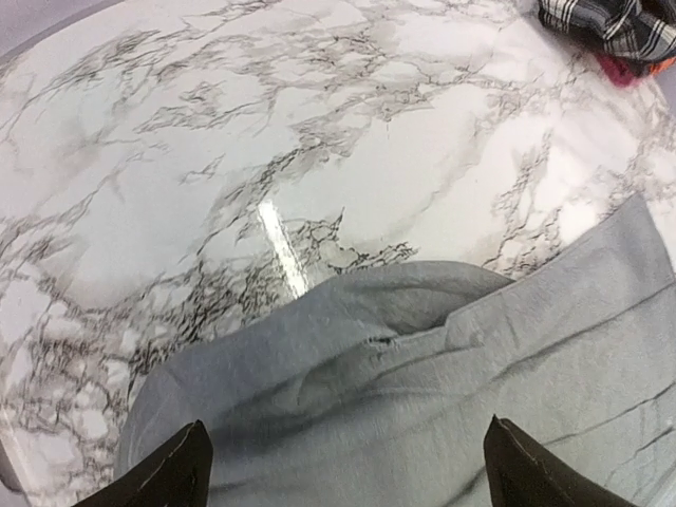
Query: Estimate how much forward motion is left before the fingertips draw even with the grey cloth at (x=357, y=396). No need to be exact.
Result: 10 centimetres
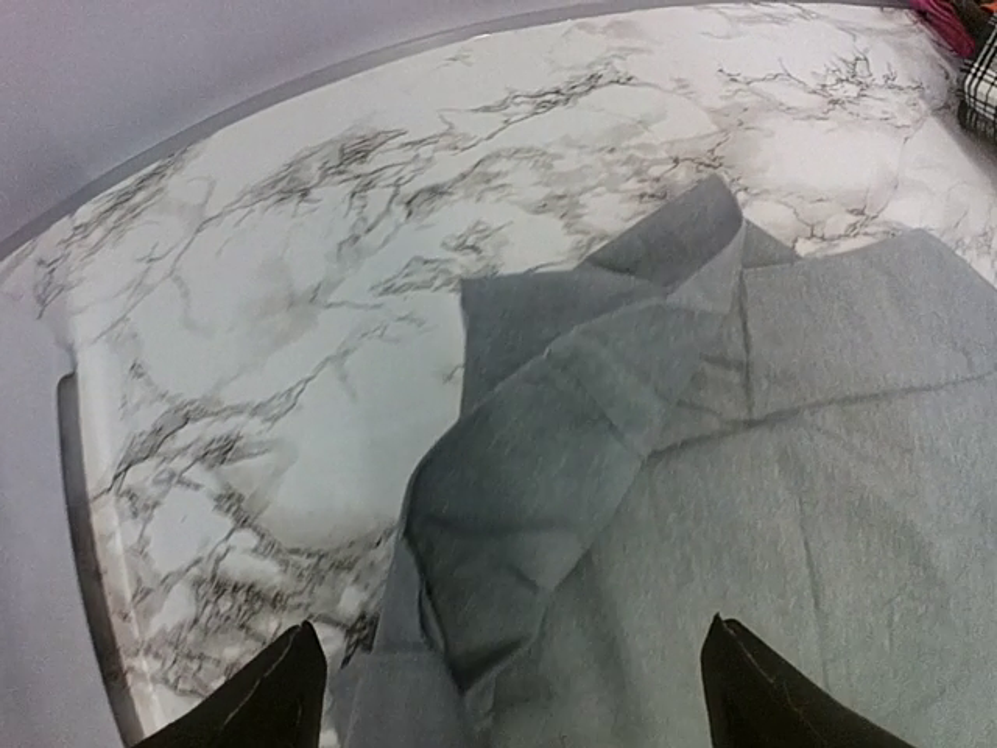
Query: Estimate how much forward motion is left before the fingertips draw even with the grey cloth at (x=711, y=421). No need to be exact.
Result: 14 centimetres
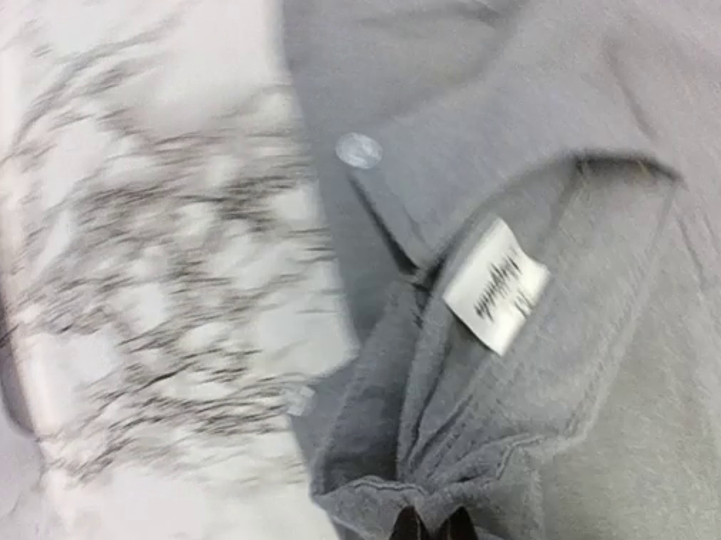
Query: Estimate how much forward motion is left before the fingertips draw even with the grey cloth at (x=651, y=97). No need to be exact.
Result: 14 centimetres
